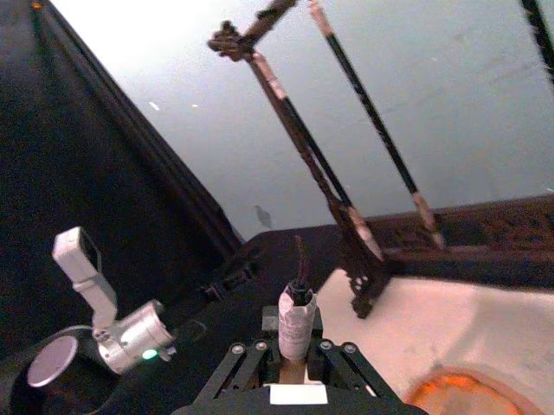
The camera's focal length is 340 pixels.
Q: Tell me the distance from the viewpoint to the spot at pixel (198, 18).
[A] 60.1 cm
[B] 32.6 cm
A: [A]
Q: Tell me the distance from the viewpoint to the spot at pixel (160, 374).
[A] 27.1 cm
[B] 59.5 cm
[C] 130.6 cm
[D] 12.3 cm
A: [B]
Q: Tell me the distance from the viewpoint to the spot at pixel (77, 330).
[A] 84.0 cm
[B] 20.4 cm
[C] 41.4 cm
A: [C]
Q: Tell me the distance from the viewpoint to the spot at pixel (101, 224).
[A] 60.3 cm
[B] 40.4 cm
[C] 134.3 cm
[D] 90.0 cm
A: [D]
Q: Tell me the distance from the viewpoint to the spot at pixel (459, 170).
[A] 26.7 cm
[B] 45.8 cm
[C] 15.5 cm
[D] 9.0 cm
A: [B]
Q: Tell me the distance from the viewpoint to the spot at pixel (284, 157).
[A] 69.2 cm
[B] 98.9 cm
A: [A]
